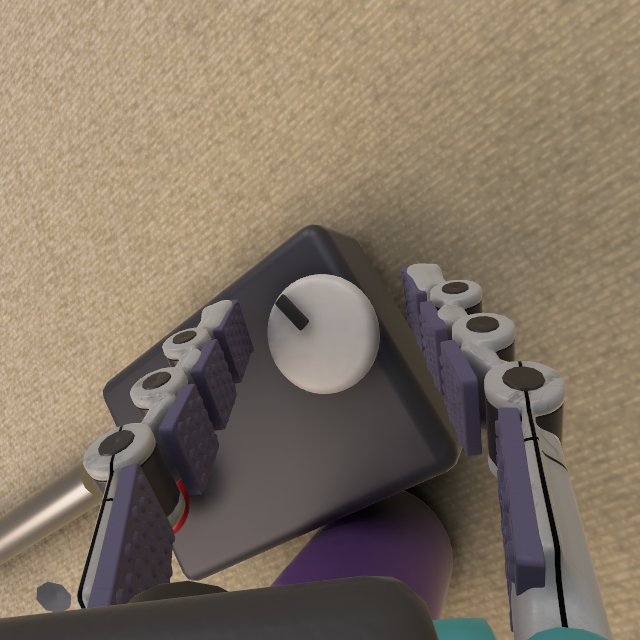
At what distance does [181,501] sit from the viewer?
0.349ft

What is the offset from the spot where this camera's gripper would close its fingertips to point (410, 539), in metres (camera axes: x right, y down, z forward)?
(0.035, 0.083, 0.026)

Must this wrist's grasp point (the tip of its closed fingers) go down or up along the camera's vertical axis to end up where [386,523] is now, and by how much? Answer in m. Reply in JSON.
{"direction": "down", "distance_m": 0.079}

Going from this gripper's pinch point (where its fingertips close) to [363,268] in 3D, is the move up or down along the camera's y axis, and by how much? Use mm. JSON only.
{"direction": "up", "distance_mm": 26}

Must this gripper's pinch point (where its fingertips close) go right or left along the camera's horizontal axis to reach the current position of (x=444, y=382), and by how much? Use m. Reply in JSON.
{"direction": "right", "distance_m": 0.031}

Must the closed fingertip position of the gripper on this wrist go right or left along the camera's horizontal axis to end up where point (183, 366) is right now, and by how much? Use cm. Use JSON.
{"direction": "left", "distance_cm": 4.0}

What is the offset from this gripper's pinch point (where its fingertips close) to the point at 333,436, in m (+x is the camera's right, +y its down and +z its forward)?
(0.004, 0.041, 0.023)

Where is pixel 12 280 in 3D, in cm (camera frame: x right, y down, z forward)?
(-23.1, -3.0, 33.1)

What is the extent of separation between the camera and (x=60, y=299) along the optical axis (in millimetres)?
310

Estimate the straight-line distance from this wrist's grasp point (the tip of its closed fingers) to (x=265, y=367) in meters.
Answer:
0.044

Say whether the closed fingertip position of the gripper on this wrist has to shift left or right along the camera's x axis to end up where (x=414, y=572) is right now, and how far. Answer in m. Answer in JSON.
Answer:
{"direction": "right", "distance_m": 0.033}

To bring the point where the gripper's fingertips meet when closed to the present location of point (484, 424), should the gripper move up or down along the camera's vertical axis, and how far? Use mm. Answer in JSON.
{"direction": "down", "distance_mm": 21}

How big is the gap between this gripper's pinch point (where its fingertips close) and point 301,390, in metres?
0.038

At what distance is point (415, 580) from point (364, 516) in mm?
32

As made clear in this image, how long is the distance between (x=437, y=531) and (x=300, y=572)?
0.074 metres

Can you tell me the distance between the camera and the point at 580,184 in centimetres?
17.7

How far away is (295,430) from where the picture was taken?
179 mm

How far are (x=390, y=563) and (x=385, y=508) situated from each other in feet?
0.110

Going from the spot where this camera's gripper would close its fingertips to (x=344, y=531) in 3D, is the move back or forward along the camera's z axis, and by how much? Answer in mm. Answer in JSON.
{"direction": "forward", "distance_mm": 22}

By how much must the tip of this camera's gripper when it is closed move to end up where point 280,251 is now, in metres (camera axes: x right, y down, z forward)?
(-0.017, -0.032, 0.029)
